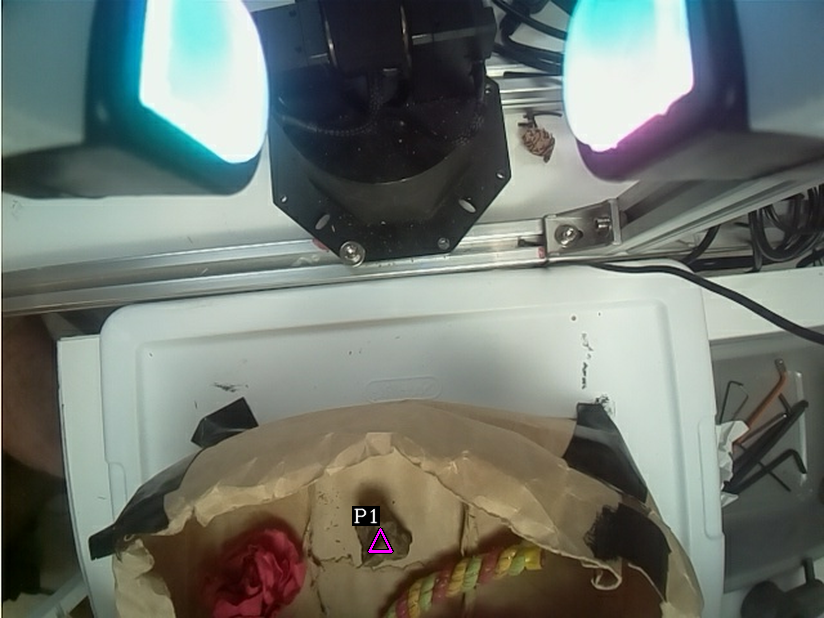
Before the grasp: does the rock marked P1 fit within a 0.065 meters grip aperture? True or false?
true

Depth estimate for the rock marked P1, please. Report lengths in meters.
0.252 meters

